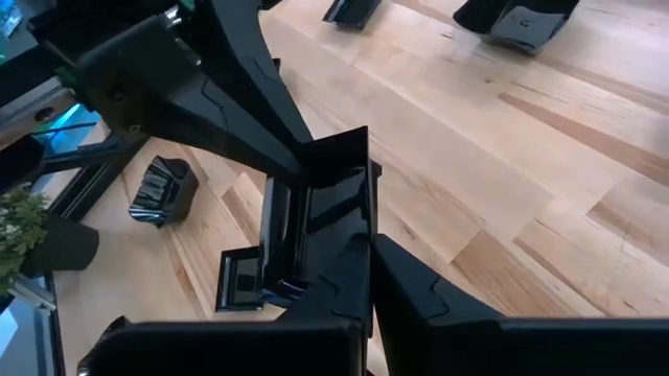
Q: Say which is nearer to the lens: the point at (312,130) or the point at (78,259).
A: For the point at (312,130) versus the point at (78,259), closer to the camera is the point at (312,130).
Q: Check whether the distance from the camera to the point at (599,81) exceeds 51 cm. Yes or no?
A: No
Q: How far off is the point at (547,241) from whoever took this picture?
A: The point at (547,241) sits 24.0 cm from the camera.
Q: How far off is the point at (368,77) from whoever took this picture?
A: The point at (368,77) is at a depth of 37.1 cm.
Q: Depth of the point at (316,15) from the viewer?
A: The camera depth at the point at (316,15) is 45.3 cm.
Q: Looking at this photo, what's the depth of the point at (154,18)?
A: The camera's distance to the point at (154,18) comes out to 10.5 cm.
